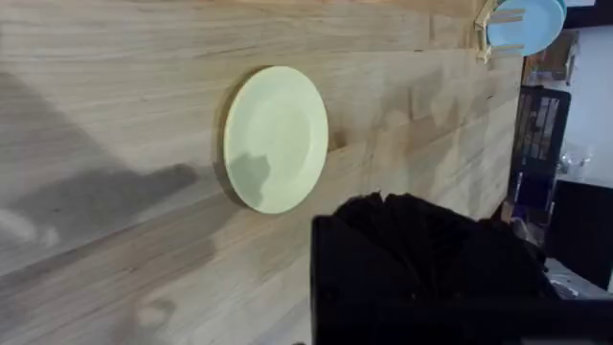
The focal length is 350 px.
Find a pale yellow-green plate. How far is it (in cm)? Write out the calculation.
Pixel: (275, 135)
Edge pixels: (269, 213), (282, 66)
Size in pixels = sqrt((282 - 269)^2 + (213 - 66)^2) = 148 px
True size: about 11.5 cm
Depth = focal length * true size / size in pixels = 350 * 11.5 / 148 = 27.2 cm
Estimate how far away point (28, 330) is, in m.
0.17
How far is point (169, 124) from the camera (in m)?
0.21
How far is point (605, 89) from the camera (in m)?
2.22
